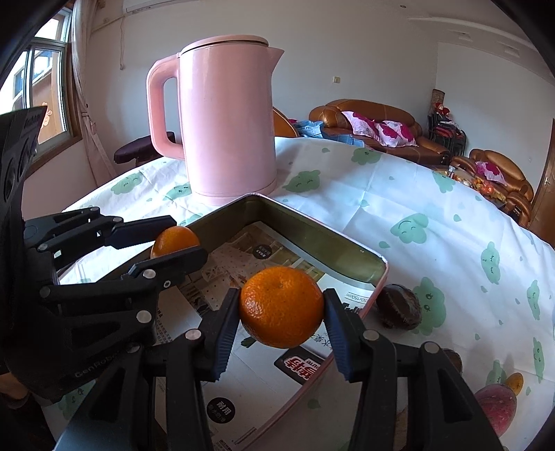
For this image, determine the depth of the dark round fruit seen at (399, 311). Tell me briefly.
0.13 metres or so.

Checking: how far is the tall pink kettle seen at (225, 121) from my camera right now? Tell me briefly.
Looks like 0.22 metres.

If I drew a straight line from the tall pink kettle seen at (225, 121) to the dark round fruit seen at (399, 311), how long would it be? Tell me briefly.
About 0.26 metres, straight-line.

How much is the distance from the shallow metal tin seen at (305, 226) to the spot at pixel (225, 73)? Answer in a sentence.
That's roughly 0.20 metres.

0.079 metres — is the spot at pixel (225, 73) closer than that to the camera? Yes or no?
no

How much distance separates the camera from the shallow metal tin seen at (305, 226)? Tell me briefly.
Depth: 0.19 metres.

